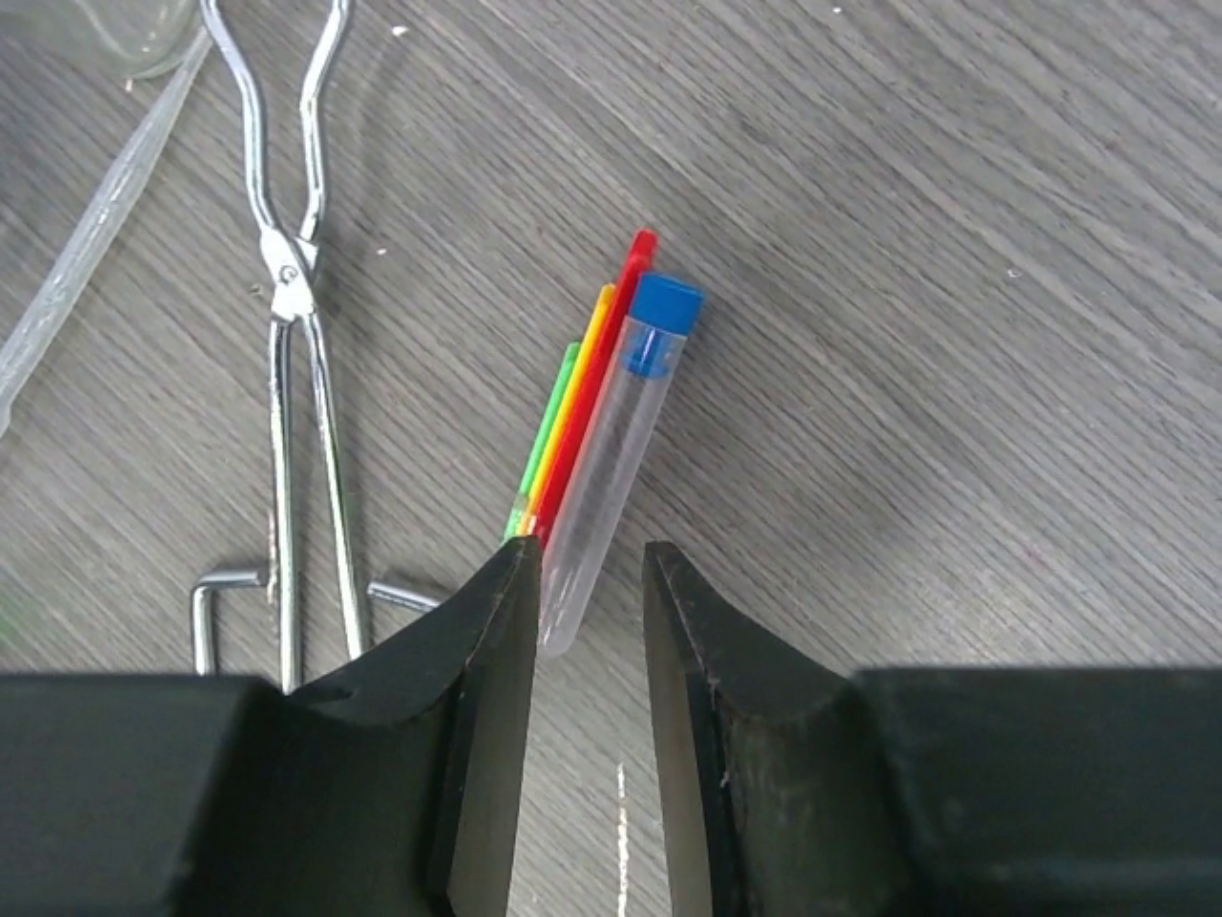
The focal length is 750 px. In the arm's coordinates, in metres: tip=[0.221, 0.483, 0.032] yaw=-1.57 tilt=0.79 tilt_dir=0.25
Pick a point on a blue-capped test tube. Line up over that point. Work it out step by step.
Blue-capped test tube: pixel (663, 314)
Going straight down, the gripper lands at: (601, 546)
Offset right in the picture ≈ 0.013 m
Offset up in the picture ≈ 0.047 m
Picture right, in the arm's axes = (cos(yaw), sin(yaw)) = (cos(-1.57), sin(-1.57)) = (0.001, -1.000)
Picture up, in the arm's axes = (-sin(yaw), cos(yaw)) = (1.000, 0.001)
Move = offset right × picture right + offset up × picture up = 0.013 × (0.001, -1.000) + 0.047 × (1.000, 0.001) = (0.047, -0.013) m
Target = tip + move = (0.221, 0.483) + (0.047, -0.013) = (0.268, 0.470) m
Distance to move = √(0.047² + (-0.013)²) = 0.049 m
Lined up already (within 0.02 m)? 0.049 ≥ 0.02, so no
